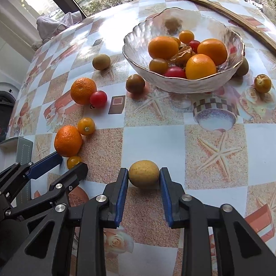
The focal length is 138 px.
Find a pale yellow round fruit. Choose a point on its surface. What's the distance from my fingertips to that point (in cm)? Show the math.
Where the fingertips would meet: at (144, 175), depth ~ 12.9 cm
Pale yellow round fruit: at (144, 174), depth ~ 10.9 cm
Forward = object depth - fingertip depth = 10.9 - 12.9 = -2.0 cm
Right of the fingertips ~ 0.0 cm
Down from the fingertips ~ -0.7 cm
Distance = sqrt(forward**2 + right**2 + down**2) = sqrt((-2.0)**2 + 0.0**2 + (-0.7)**2) = 2.1 cm
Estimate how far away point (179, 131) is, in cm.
13.3
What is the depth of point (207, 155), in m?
0.119
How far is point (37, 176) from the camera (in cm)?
13.0
